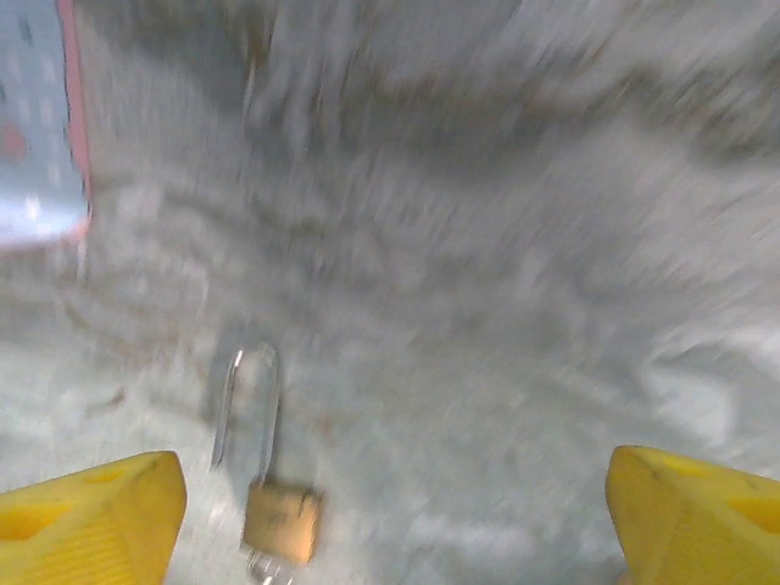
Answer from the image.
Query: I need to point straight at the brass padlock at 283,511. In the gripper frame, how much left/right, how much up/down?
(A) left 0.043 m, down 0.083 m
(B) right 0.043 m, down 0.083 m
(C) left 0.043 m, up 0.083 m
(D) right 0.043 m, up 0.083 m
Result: (A) left 0.043 m, down 0.083 m
